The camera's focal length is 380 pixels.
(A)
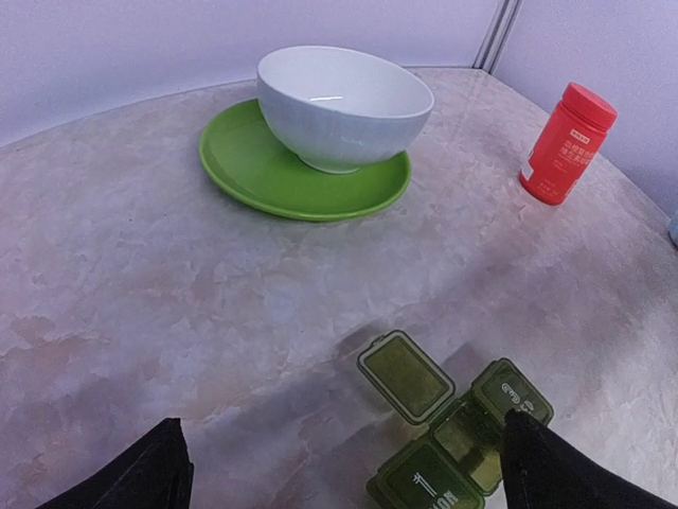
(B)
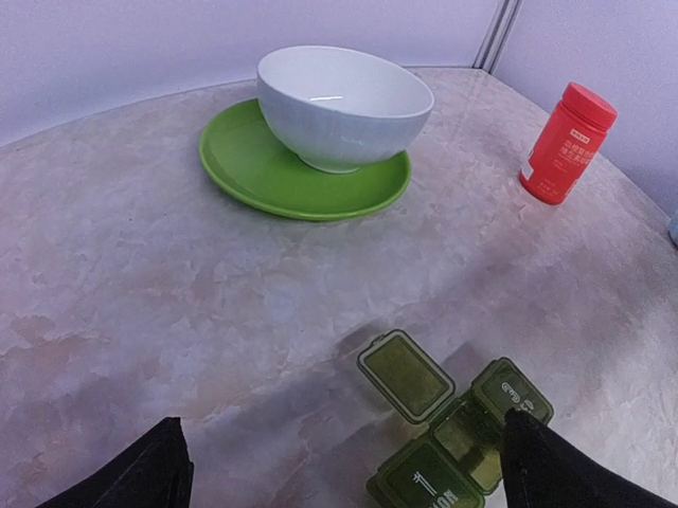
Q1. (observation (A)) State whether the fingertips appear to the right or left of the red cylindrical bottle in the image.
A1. Left.

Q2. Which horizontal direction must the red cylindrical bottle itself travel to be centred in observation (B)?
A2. Left.

